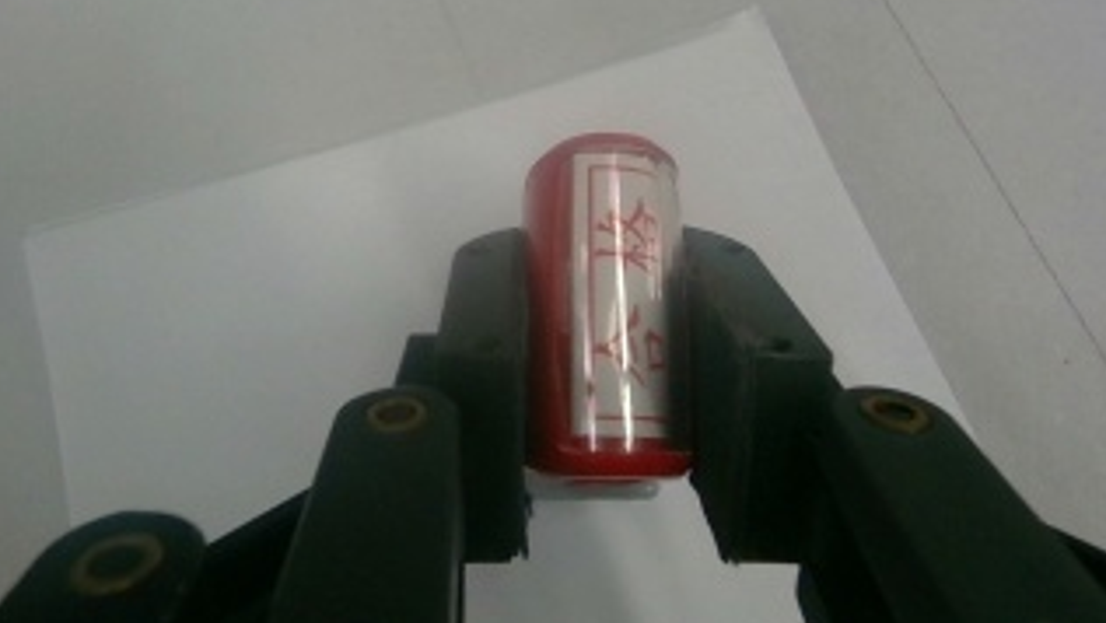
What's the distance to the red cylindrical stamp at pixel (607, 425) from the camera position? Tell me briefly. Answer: Maybe 3 in.
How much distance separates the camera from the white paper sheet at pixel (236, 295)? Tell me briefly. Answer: About 5 in.
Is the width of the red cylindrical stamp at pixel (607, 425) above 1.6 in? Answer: Nope.
